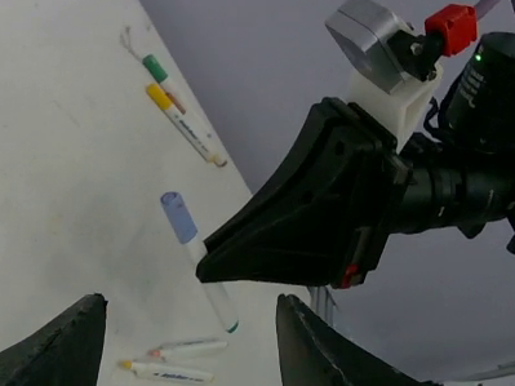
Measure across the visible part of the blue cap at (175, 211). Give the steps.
True size: about 3.0 cm
Edge pixels: (167, 193), (190, 241)
Size in pixels = sqrt((190 - 167)^2 + (241 - 193)^2) = 53 px
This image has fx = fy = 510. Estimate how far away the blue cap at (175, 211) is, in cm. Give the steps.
Depth = focal length * true size / size in pixels = 510 * 3.0 / 53 = 28.9 cm
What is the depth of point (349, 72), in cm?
63.9
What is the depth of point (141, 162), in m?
0.469
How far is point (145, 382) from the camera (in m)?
0.362
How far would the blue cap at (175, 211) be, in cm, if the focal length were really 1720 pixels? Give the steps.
Depth = focal length * true size / size in pixels = 1720 * 3.0 / 53 = 97.4 cm
